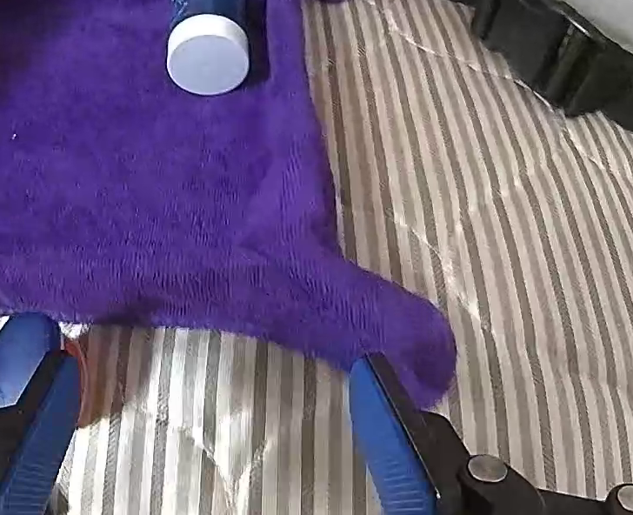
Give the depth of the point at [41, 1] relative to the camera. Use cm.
around 25.8cm
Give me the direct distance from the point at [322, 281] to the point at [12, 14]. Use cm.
around 26.0cm
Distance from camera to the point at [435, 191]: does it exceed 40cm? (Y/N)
N
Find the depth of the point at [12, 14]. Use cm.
around 25.9cm
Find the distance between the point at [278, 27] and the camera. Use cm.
around 21.3cm
